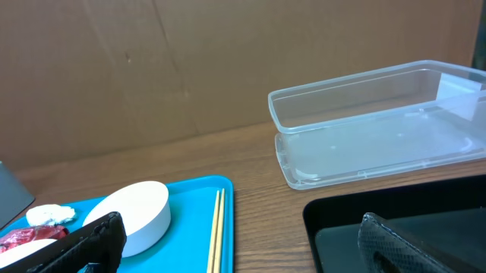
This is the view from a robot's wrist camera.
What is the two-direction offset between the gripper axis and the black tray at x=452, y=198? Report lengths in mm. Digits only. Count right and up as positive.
(244, -112)
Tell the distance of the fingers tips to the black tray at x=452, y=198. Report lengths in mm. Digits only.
310
